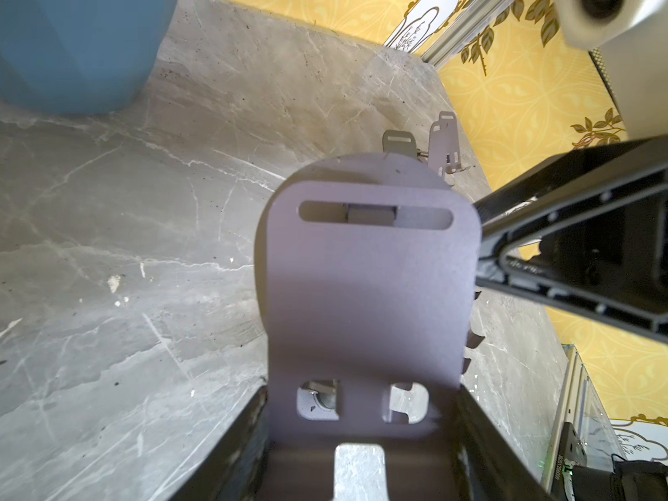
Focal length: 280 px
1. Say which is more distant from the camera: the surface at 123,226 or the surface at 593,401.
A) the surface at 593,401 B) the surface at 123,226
A) the surface at 593,401
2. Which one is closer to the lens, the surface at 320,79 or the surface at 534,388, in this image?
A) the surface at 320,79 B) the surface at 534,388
A) the surface at 320,79
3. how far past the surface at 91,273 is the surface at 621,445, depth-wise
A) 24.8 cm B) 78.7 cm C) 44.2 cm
C) 44.2 cm
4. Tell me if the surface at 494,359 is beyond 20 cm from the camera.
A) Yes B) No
A) Yes
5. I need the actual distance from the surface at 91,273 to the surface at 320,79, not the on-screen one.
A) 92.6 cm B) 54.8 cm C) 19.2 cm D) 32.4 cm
D) 32.4 cm
